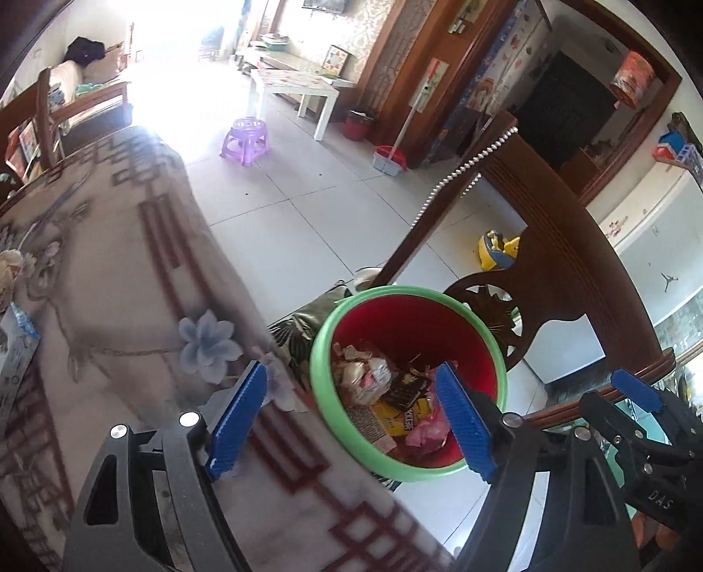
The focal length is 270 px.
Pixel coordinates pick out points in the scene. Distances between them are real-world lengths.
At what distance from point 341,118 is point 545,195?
2354 mm

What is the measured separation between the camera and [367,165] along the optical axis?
1.812m

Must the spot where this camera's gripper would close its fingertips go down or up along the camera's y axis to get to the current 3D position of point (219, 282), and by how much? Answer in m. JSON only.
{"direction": "up", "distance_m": 0.048}

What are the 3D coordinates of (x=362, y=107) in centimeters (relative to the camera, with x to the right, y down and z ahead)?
(9.7, -163.8, 192.6)

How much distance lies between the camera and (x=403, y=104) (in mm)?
1678

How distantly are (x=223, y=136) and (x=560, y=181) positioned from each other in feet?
6.548

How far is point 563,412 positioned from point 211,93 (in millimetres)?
3221

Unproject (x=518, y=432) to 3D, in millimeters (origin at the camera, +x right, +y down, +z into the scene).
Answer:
(50, 40, 62)

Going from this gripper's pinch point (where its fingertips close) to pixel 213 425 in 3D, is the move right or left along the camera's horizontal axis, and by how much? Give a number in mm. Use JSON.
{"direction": "left", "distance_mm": 42}

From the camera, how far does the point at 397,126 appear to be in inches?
70.94

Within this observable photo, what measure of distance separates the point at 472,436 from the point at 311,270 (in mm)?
1143

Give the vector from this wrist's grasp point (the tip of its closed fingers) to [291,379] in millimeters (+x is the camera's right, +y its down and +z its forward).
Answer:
(-52, 37, 91)

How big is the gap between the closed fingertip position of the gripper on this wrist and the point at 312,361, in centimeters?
12.9

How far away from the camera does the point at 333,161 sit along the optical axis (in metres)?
1.701

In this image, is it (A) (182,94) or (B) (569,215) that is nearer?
(B) (569,215)

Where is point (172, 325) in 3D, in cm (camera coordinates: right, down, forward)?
(-15.6, 2.5, 19.9)

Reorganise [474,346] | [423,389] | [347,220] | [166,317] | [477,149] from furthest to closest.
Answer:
[347,220] > [423,389] > [474,346] > [477,149] > [166,317]

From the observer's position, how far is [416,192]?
5.965ft

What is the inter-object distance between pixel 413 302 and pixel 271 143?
177.7cm

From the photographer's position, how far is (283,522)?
0.485 feet

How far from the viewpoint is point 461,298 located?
0.388 meters

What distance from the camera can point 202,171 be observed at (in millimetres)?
1282

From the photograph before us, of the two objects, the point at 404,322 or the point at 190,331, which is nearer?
the point at 190,331

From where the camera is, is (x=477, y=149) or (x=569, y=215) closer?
(x=569, y=215)

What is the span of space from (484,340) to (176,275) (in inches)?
14.63

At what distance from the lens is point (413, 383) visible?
377 millimetres

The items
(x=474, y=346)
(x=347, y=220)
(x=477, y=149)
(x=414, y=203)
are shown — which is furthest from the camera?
(x=414, y=203)
